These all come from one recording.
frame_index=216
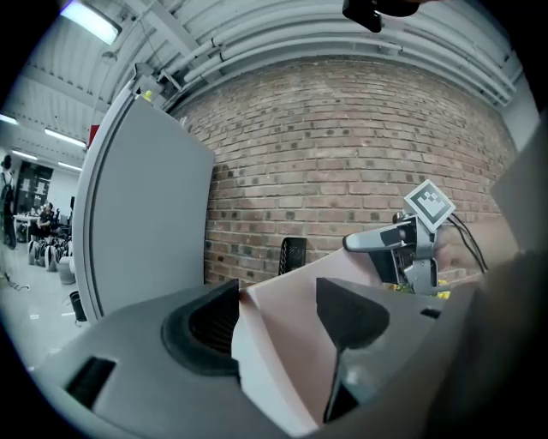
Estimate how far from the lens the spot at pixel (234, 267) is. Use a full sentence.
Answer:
The spot at pixel (234, 267) has a depth from the camera of 62.6 cm.
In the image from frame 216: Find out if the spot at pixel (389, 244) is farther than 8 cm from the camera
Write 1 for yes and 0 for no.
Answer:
1
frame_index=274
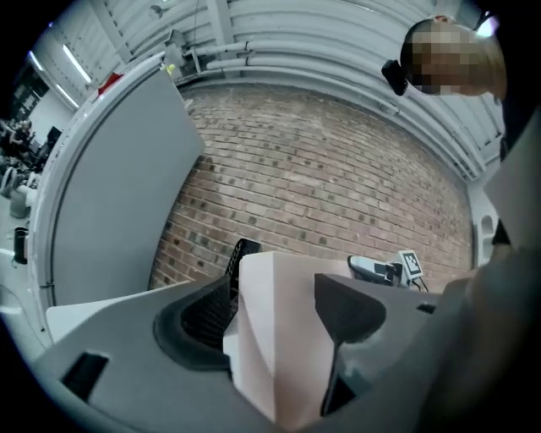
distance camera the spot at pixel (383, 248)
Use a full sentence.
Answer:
The spot at pixel (383, 248) lies at roughly 57.8 cm from the camera.
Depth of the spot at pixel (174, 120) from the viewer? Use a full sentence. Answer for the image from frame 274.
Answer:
The range from the camera to the spot at pixel (174, 120) is 39.8 cm.
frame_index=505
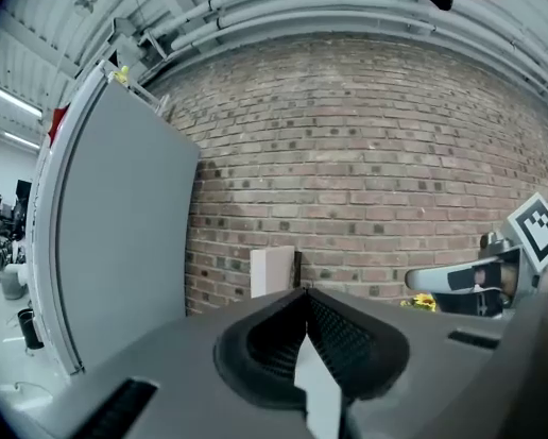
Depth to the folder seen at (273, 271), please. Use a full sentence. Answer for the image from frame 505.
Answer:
The camera is separated from the folder seen at (273, 271) by 41.6 cm.
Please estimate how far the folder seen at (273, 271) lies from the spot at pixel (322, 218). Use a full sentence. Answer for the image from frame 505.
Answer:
Taking depth into account, the folder seen at (273, 271) and the spot at pixel (322, 218) are 28.6 cm apart.
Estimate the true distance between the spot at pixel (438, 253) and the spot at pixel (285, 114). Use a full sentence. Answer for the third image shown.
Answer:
The real-world distance between the spot at pixel (438, 253) and the spot at pixel (285, 114) is approximately 90.2 cm.
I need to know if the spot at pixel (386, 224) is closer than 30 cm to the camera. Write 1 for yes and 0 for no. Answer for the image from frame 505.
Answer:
0
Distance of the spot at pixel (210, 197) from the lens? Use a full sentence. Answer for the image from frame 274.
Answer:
The spot at pixel (210, 197) appears at a camera distance of 65.4 cm.
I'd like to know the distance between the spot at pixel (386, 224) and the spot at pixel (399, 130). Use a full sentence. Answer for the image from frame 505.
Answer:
Going straight from the spot at pixel (386, 224) to the spot at pixel (399, 130) covers 43.1 cm.
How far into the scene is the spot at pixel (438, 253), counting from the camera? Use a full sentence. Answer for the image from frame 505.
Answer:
The scene depth at the spot at pixel (438, 253) is 42.4 cm.
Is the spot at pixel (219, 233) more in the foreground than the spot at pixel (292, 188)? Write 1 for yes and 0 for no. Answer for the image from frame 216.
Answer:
0
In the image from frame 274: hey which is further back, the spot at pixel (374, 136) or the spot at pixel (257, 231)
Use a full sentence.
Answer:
Measured from the camera, the farther of the spot at pixel (374, 136) and the spot at pixel (257, 231) is the spot at pixel (374, 136).
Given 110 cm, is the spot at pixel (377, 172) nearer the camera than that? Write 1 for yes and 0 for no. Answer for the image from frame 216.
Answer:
1
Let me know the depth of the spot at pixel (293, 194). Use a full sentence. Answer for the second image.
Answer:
The distance between the lens and the spot at pixel (293, 194) is 65.4 cm.
